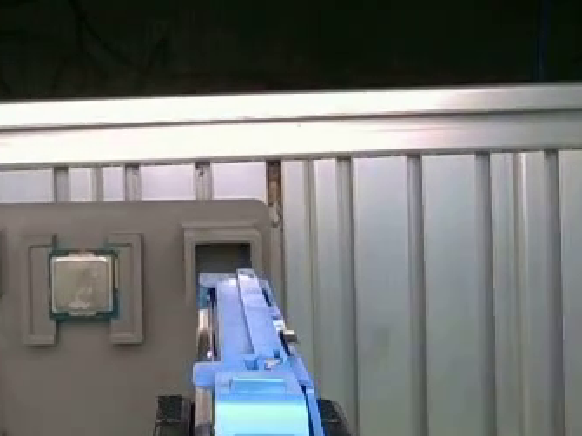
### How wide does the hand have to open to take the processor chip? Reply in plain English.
Something like 3.4 cm.

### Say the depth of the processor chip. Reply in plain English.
About 36.7 cm.

